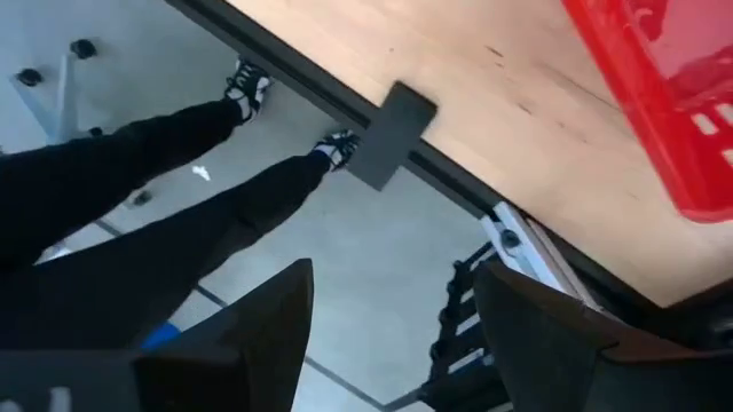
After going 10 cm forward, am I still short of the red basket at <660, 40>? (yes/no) No
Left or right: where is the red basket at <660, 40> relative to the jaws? Right
